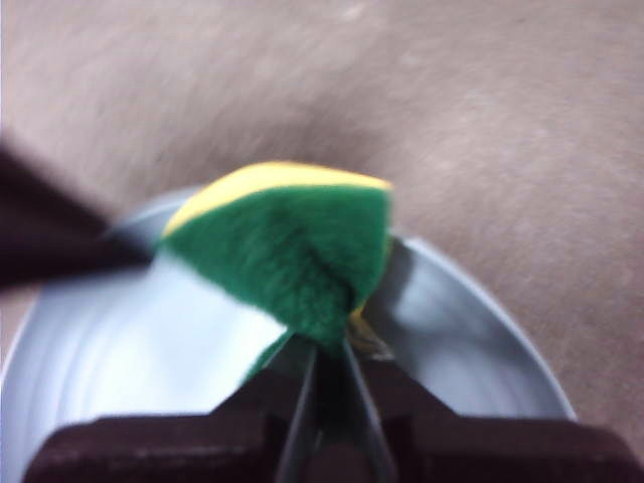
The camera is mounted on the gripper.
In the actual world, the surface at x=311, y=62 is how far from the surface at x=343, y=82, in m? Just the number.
0.031
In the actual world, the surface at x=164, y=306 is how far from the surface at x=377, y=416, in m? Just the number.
0.174
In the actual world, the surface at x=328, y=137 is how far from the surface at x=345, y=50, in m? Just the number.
0.077
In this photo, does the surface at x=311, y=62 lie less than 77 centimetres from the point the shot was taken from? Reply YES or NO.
YES
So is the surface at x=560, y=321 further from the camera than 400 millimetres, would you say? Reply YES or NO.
NO
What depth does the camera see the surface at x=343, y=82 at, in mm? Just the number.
335
